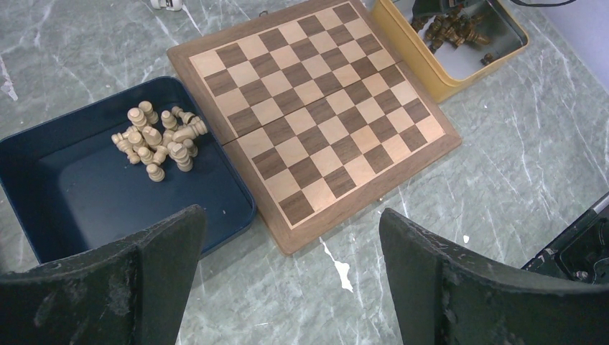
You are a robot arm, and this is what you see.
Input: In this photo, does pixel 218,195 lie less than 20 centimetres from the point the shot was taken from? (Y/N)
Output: N
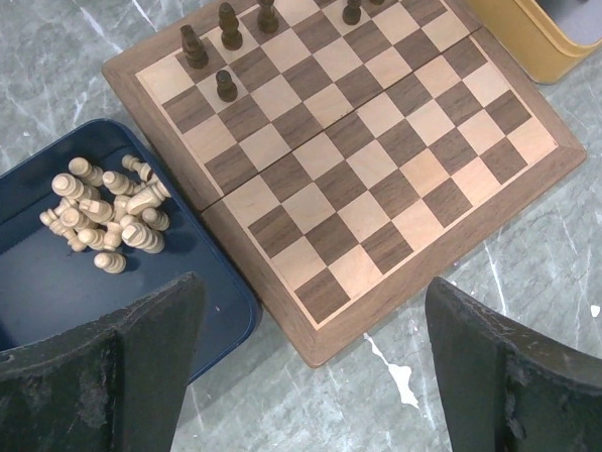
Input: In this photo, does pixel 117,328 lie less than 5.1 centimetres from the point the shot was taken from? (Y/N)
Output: N
